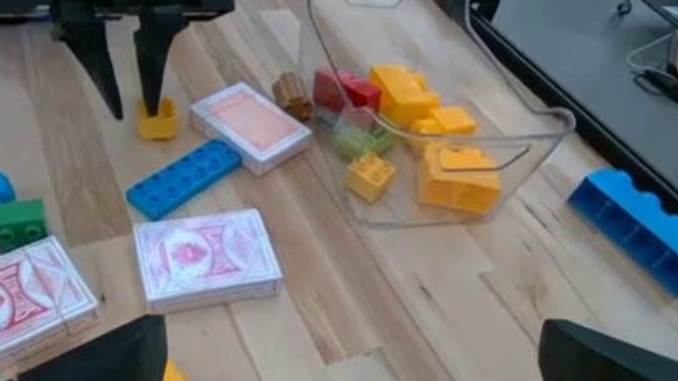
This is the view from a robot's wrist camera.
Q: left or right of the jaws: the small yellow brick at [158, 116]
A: left
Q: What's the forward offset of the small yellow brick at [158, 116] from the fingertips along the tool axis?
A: 14.5 in
